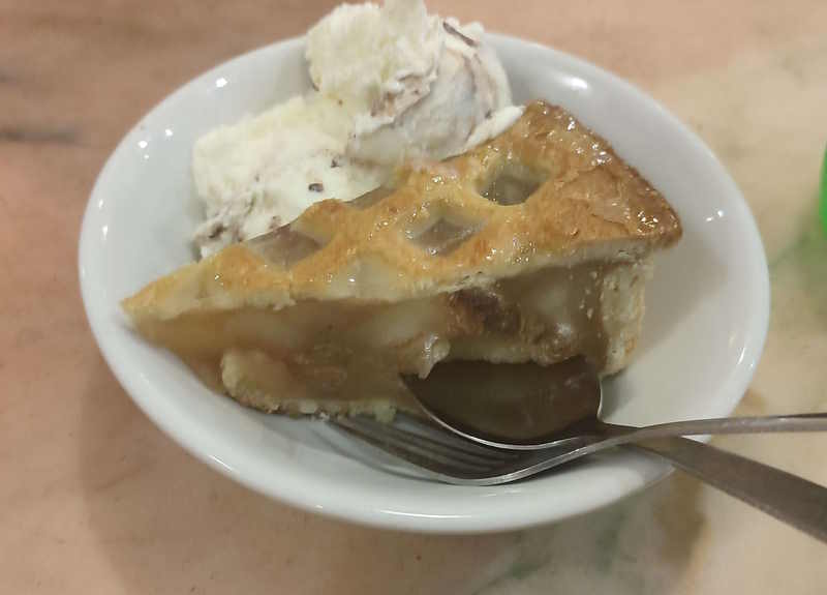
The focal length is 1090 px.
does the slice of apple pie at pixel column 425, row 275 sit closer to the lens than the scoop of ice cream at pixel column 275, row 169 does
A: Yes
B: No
A: Yes
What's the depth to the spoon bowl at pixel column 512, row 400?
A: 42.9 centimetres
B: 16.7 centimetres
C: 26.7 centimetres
C: 26.7 centimetres
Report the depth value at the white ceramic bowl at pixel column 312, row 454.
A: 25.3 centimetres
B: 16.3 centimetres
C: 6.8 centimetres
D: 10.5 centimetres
A: 25.3 centimetres
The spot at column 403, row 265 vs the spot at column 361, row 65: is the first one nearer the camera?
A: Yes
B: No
A: Yes
